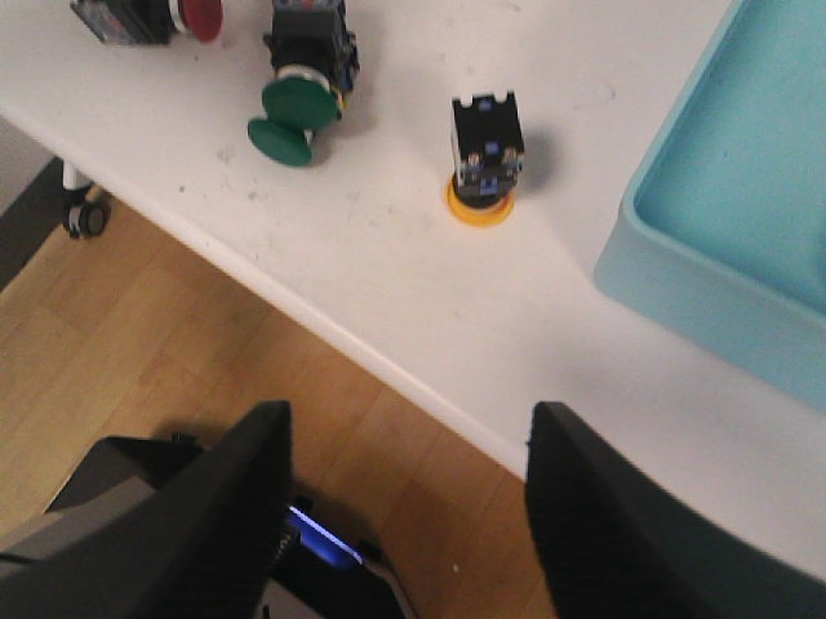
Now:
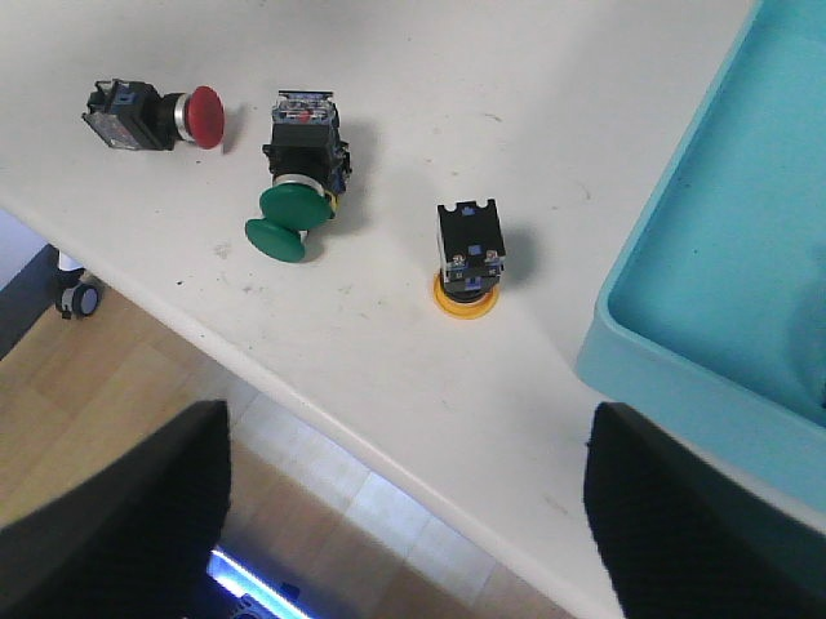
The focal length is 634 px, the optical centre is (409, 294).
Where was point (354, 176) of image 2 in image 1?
[362, 73]
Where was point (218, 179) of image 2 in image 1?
[218, 78]
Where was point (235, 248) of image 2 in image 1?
[238, 151]
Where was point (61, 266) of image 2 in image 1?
[66, 184]
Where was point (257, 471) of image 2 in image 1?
[270, 389]
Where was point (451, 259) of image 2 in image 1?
[466, 160]
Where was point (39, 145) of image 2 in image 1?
[28, 42]
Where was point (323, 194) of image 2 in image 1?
[329, 90]
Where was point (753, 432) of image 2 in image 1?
[781, 339]
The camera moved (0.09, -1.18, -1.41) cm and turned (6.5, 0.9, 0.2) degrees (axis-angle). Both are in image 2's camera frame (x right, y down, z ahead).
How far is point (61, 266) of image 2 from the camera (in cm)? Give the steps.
In image 1: (66, 184)
Lens distortion: small
Corrected for the turn = (66, 184) rotated by (-6.5, -0.9, -0.2) degrees = (57, 258)
Shift in y = 258 - 266 = -8 px, too small to triangulate
Depth ~ 109.2 cm
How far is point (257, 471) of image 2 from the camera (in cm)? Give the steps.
In image 1: (270, 389)
Lens distortion: small
Corrected for the turn = (270, 389) rotated by (-6.5, -0.9, -0.2) degrees = (257, 465)
Shift in y = 465 - 471 = -6 px, too small to triangulate
Depth ~ 104.8 cm
